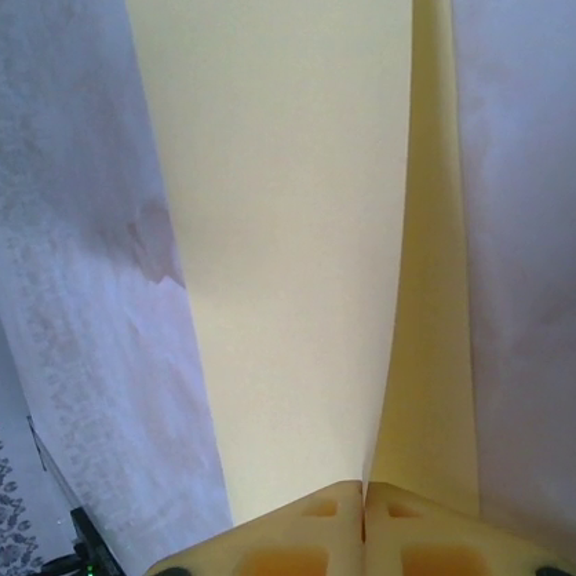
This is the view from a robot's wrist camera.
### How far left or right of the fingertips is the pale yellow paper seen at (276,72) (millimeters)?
Centering the tool tip on the pale yellow paper seen at (276,72) calls for a sideways translation of 15 mm to the left.

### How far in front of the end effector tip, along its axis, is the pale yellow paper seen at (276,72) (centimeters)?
The forward offset of the pale yellow paper seen at (276,72) from the gripper's fingertips along the gripper's axis is 3.8 cm.

